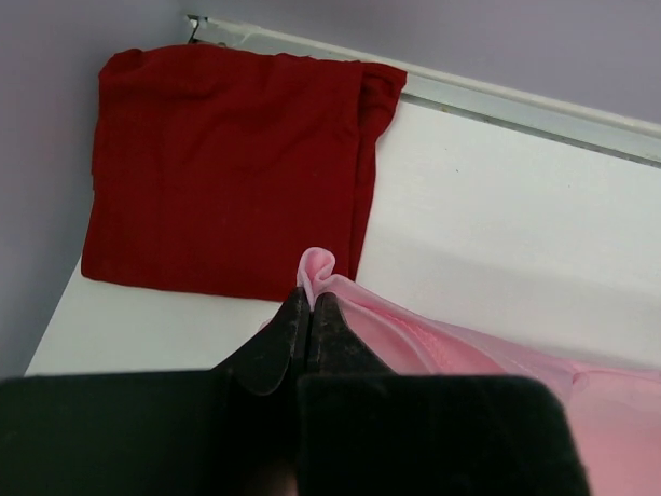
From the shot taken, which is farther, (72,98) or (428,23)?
(72,98)

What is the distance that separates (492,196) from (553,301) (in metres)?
0.095

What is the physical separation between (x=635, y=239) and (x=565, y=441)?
1.184 ft

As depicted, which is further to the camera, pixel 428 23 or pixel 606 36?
pixel 428 23

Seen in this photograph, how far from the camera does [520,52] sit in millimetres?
325

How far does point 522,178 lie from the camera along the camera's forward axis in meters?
0.344

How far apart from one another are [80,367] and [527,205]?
40.1 centimetres

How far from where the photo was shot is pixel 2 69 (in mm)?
305

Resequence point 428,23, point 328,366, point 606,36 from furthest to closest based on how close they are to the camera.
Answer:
point 428,23, point 606,36, point 328,366

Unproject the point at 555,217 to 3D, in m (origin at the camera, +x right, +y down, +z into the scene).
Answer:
(0.179, -0.024, 0.332)

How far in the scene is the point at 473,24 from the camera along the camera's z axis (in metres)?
0.317

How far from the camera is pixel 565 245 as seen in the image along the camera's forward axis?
326 millimetres

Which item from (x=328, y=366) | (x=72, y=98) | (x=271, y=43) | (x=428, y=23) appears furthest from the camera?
(x=271, y=43)

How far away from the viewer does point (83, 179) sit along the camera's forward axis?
40.1 cm

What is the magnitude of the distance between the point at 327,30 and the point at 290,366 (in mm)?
381

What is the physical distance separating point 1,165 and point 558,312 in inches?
17.37

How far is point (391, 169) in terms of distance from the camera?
0.363 meters

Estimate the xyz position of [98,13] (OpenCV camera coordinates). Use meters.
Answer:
(-0.199, -0.201, 0.362)

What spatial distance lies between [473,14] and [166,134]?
0.867 ft

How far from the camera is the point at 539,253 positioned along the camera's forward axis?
0.327 metres

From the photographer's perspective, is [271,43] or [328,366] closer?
[328,366]

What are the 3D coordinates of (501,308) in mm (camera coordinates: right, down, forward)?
(132, 47, 322)

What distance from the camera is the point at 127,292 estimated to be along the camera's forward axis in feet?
1.223
